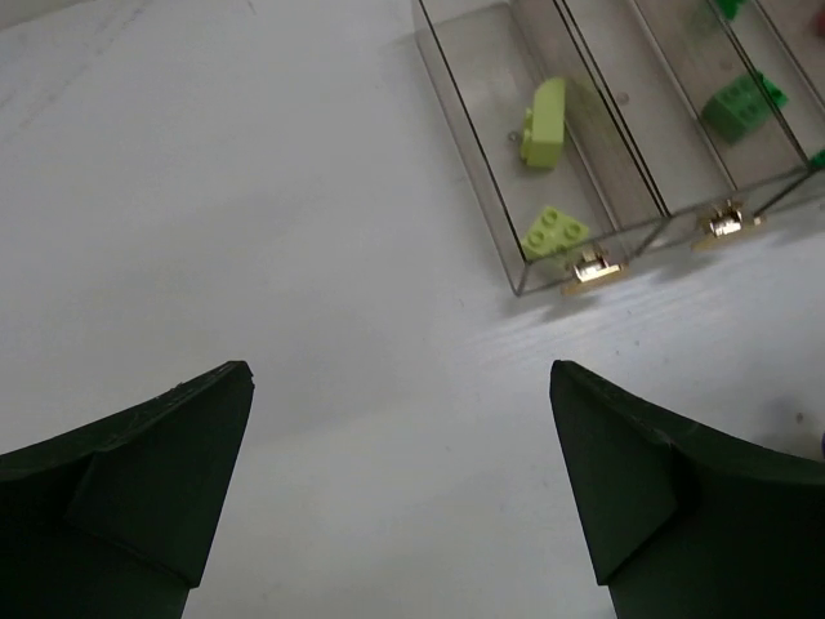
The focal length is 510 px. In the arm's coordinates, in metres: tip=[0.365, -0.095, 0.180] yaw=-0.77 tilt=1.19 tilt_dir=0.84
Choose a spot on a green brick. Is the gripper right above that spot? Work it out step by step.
Green brick: at (554, 232)
Going straight down, the gripper lands at: (436, 422)
Gap right in the image ~ 0.077 m
Gap up in the image ~ 0.112 m
Image right, in the arm's axes = (cos(yaw), sin(yaw)) = (cos(-0.77), sin(-0.77)) = (0.718, -0.696)
Image up, in the arm's axes = (-sin(yaw), cos(yaw)) = (0.696, 0.718)
Move = gap right * image right + gap up * image up = 0.077 * (0.718, -0.696) + 0.112 * (0.696, 0.718) = (0.133, 0.027) m
Goal = tip + move = (0.365, -0.095) + (0.133, 0.027) = (0.498, -0.068) m
Distance to move = sqrt(0.133**2 + 0.027**2) = 0.136 m
Lined up (within 0.02 m)? 0.136 >= 0.02, so no
